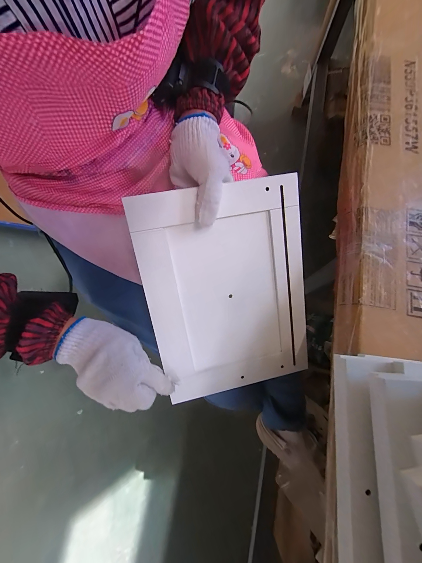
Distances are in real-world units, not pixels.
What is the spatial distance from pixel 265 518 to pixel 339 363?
0.841 m

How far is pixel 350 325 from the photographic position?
0.277m

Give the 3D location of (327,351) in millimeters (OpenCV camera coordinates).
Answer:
(367, 220, 732)

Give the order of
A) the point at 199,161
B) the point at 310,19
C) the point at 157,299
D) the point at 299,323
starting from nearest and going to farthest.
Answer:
the point at 199,161
the point at 157,299
the point at 299,323
the point at 310,19

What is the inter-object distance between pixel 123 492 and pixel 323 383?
855mm

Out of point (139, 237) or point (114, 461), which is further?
point (114, 461)

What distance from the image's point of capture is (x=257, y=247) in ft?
1.016

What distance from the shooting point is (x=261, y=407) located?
1.921 feet

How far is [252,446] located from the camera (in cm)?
88.7

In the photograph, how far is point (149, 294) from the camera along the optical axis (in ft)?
0.968

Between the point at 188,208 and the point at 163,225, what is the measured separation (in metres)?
0.036

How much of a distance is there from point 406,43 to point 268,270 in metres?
0.396

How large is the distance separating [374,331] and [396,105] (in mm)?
321

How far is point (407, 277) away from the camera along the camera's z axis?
27.9 cm

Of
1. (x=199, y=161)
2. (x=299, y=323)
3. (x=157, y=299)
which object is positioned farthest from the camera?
(x=299, y=323)

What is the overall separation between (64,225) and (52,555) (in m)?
1.219

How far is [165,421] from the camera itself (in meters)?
0.964

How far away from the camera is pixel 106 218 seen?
0.312 m

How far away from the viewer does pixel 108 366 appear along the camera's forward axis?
0.267 m

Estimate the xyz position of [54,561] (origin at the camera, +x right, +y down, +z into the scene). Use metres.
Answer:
(-0.553, 0.988, 0.816)

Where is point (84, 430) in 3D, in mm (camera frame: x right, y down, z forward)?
(-520, 611, 948)

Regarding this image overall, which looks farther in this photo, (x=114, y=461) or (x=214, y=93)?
(x=114, y=461)

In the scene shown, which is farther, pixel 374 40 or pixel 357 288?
pixel 374 40
